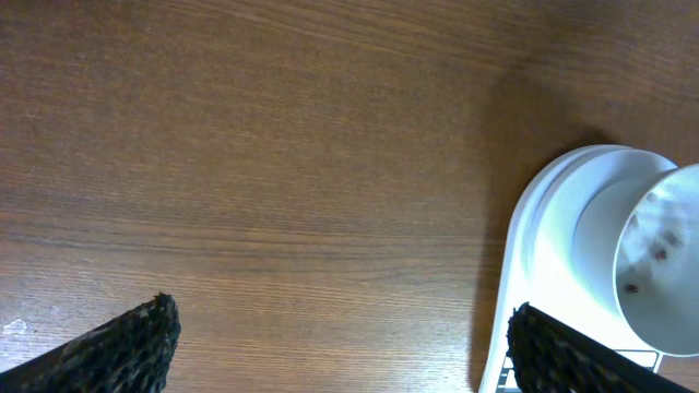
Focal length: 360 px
Prompt: How far away from the viewer does the point at (55, 297) sit? Answer in cm. Reply in plain English.
Response: 23.5cm from the camera.

Prompt: Say whether the point at (379, 63) is located less than 48cm from the camera that shot this. Reply YES or NO.
Response: YES

Prompt: Can you tell if the point at (568, 21) is closer to the camera than the point at (105, 28)? Reply YES or NO.
Response: NO

